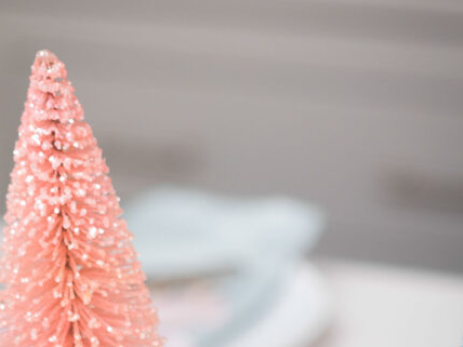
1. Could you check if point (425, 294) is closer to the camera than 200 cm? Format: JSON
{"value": true}
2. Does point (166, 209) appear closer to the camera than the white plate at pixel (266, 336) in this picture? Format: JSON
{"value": false}
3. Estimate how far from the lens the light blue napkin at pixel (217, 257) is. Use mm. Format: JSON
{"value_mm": 991}
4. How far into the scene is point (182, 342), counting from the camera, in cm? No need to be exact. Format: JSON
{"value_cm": 90}
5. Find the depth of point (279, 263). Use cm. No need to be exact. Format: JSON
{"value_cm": 100}
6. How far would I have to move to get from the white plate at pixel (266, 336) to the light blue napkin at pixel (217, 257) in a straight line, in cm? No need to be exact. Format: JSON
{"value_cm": 8}
